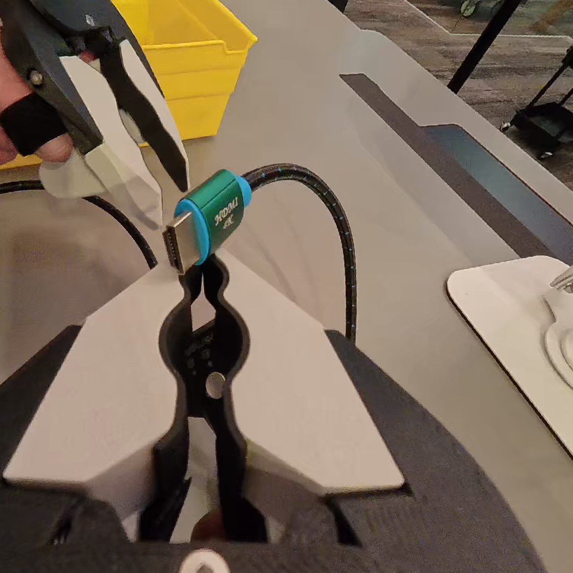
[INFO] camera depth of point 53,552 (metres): 0.047
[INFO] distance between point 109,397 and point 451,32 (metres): 3.727
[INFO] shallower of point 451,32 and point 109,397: point 109,397
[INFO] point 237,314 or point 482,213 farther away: point 482,213
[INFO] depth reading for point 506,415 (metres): 0.348
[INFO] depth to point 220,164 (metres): 0.418
